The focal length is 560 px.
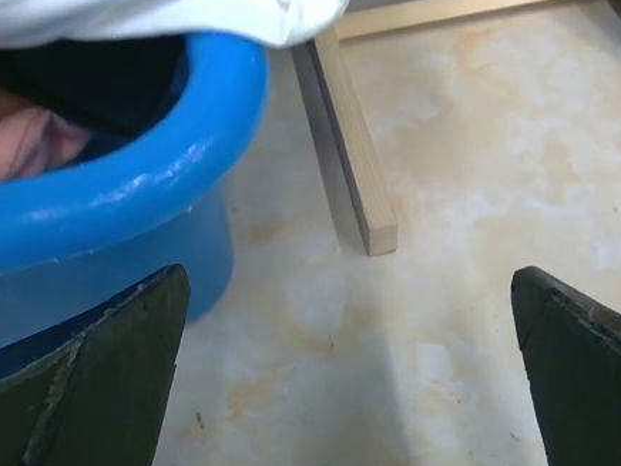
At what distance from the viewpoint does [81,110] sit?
19.0cm

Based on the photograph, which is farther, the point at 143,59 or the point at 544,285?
the point at 143,59

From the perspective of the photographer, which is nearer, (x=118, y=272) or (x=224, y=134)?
(x=224, y=134)

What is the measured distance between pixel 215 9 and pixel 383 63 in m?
0.18

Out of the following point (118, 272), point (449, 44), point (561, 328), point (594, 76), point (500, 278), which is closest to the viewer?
point (561, 328)

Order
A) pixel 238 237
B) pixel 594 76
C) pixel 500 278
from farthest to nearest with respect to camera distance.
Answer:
pixel 594 76
pixel 238 237
pixel 500 278

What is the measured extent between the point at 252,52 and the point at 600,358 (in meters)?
0.10

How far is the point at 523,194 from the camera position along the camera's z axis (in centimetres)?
24.7

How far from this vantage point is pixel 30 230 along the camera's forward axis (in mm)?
109

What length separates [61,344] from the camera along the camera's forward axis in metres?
0.10

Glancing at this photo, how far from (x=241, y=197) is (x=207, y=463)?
0.376ft

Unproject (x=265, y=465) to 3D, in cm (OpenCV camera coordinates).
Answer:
(-1.6, 8.2, 20.1)

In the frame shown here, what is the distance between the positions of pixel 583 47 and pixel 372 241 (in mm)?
173

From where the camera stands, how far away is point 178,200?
113 mm

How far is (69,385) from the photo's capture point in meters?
0.09

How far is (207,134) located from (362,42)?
21.6 centimetres

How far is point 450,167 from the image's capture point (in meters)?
0.26

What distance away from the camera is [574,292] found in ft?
0.40

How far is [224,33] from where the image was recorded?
0.13m

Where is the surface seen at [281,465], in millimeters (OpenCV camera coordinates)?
(-10, 82, 200)

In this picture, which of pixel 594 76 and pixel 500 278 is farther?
pixel 594 76

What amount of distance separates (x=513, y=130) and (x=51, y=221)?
0.22 metres

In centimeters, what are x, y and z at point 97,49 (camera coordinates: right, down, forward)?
(-7.1, -6.1, 18.6)
